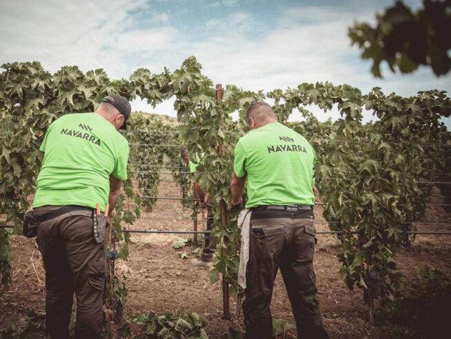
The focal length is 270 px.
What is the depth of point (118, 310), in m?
3.030
